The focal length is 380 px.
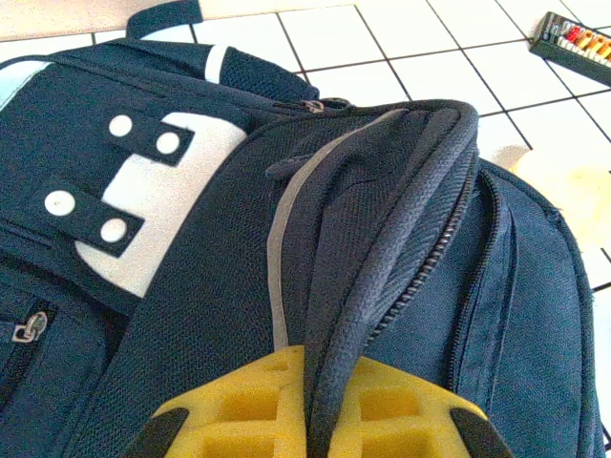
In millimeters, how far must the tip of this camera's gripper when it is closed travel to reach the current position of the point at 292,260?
31

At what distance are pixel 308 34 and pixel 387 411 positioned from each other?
43.7 cm

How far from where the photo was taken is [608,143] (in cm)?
40.5

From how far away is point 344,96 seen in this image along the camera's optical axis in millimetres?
389

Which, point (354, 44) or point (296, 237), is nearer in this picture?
point (296, 237)

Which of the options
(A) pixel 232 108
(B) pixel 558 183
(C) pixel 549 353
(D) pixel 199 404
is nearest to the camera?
(D) pixel 199 404

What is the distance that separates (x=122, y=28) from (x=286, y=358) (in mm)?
436

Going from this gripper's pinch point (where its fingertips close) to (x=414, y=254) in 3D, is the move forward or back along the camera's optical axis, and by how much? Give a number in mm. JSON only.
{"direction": "back", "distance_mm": 22}

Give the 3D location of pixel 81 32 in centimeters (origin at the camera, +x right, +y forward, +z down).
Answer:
(-22.9, 38.6, -20.5)

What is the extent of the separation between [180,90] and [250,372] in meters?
0.221

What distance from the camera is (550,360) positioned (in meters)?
0.153

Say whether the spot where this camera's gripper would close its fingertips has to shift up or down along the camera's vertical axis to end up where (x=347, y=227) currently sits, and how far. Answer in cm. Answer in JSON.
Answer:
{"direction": "up", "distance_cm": 3.5}

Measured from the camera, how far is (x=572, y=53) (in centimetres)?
44.2

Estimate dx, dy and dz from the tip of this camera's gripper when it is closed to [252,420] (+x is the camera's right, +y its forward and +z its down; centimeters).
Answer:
(-1.1, -2.2, 0.2)

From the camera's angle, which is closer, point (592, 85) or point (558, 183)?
point (558, 183)

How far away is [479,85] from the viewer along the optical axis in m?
0.422

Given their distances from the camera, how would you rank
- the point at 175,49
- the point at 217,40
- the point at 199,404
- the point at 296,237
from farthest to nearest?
1. the point at 217,40
2. the point at 175,49
3. the point at 296,237
4. the point at 199,404

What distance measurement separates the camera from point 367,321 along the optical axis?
0.214 ft

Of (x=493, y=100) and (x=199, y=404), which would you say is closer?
(x=199, y=404)

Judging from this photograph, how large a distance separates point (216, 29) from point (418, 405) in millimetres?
443

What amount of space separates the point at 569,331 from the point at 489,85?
1.155 feet

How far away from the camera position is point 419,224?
0.241ft

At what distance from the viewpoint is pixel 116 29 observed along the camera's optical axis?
39.3 centimetres

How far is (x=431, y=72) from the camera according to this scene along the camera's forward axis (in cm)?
42.2

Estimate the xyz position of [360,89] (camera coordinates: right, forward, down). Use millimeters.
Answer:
(60, 397, -150)

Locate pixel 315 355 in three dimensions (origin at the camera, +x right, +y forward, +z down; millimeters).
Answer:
(2, 68, 23)

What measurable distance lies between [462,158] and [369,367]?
0.048 metres
